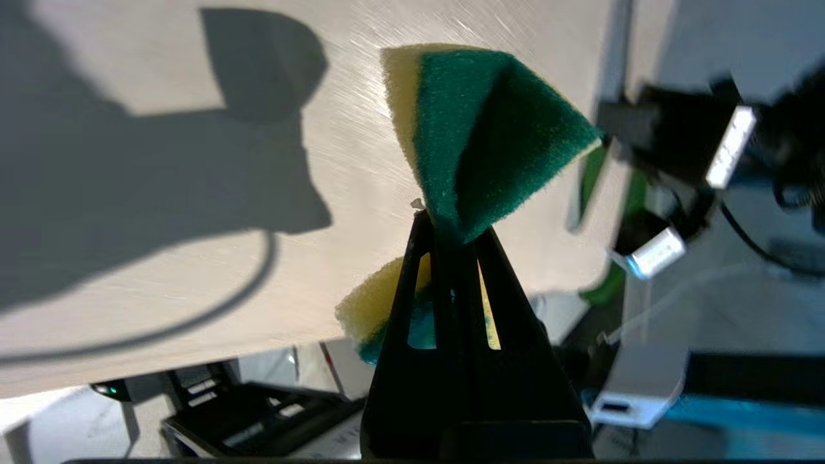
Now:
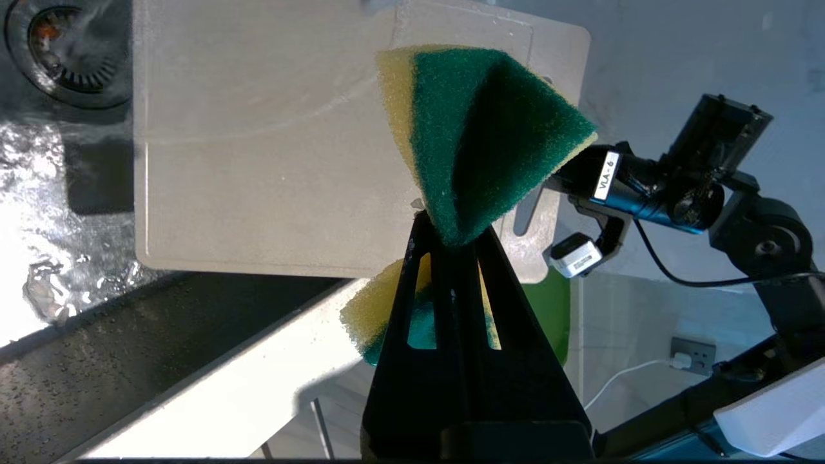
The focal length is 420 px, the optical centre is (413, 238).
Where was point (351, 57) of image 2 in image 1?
out of view
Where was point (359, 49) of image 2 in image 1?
out of view
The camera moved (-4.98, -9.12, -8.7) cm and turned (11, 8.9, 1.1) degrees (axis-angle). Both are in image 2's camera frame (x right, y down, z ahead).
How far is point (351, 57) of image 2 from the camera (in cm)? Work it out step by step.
Same point in image 1: out of view, so can't triangulate
Depth ≈ 34.5 cm
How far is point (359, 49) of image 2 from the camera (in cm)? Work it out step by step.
Same point in image 1: out of view, so can't triangulate
Depth ≈ 34.5 cm
